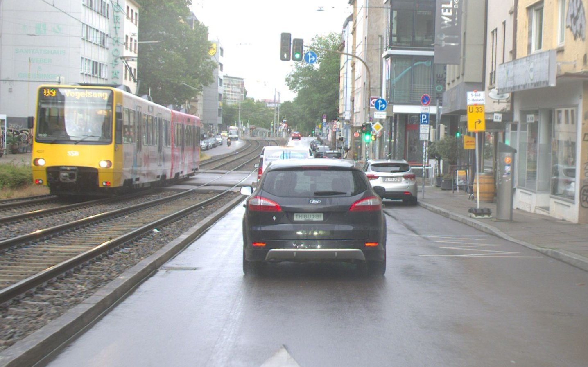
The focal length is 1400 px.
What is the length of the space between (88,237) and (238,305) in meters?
11.9

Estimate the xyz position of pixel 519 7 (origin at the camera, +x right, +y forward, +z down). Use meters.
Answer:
(6.99, 43.30, -5.42)

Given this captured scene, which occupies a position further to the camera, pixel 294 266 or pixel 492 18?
pixel 492 18

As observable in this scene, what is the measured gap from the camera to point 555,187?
35801mm

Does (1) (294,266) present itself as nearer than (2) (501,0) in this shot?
Yes

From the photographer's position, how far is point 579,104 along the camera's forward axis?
31.9m

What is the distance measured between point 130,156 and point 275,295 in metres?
27.5

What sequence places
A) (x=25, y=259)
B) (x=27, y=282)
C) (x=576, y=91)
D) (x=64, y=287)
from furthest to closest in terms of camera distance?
(x=576, y=91) → (x=25, y=259) → (x=27, y=282) → (x=64, y=287)

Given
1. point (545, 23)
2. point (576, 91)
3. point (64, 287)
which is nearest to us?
point (64, 287)

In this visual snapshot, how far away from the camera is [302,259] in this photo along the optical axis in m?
16.4

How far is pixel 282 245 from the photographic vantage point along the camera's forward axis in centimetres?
1653

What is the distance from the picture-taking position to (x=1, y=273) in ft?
58.7

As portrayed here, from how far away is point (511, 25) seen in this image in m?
45.9

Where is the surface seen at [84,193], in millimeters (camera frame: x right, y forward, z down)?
(-6622, 44545, 305)

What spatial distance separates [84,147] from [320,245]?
88.4ft

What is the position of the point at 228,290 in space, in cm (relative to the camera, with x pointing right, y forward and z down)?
(-75, 1610, 122)

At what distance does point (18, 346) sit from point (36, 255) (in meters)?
10.3

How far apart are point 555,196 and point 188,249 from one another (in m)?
16.4

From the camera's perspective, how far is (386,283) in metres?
16.8

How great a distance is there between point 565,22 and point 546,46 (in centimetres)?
333

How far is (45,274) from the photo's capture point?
18.1 meters

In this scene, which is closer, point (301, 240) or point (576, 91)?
point (301, 240)

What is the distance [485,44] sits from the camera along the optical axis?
168 ft
